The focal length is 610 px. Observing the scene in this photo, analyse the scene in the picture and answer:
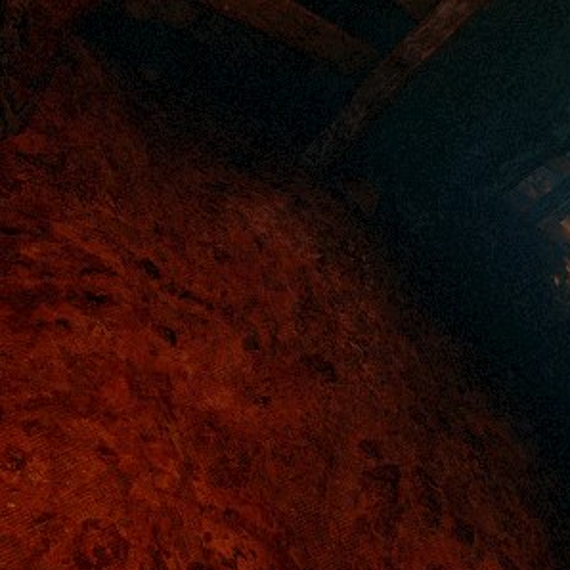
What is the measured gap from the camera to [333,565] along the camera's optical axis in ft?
8.82

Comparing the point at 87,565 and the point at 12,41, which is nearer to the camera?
the point at 87,565

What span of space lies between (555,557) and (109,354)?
3.03 metres

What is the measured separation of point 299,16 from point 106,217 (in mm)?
1737

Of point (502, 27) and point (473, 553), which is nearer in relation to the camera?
point (473, 553)

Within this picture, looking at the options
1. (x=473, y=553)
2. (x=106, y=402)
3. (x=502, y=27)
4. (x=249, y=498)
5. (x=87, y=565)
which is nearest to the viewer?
(x=87, y=565)

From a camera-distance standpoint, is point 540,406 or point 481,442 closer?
point 481,442

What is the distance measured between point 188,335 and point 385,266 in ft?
7.21

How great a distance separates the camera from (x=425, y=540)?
10.3 feet

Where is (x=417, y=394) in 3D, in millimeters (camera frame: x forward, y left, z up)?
(4000, -855, -728)

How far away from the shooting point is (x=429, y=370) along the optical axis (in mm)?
4378

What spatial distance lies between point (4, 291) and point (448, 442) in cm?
274

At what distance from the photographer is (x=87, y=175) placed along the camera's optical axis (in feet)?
10.3

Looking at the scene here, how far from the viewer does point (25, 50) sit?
2599mm

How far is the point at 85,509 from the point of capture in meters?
1.82

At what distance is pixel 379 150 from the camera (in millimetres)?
6101

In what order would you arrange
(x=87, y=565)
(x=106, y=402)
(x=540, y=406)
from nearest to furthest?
1. (x=87, y=565)
2. (x=106, y=402)
3. (x=540, y=406)

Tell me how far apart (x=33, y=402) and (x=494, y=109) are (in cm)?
667

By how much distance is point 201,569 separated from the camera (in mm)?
2027

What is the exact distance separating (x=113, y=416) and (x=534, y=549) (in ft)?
9.10

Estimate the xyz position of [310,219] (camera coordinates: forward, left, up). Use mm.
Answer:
(4359, -169, 446)

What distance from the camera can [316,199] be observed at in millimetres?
4593

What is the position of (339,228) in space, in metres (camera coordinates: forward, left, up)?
(4.49, -0.38, 0.39)
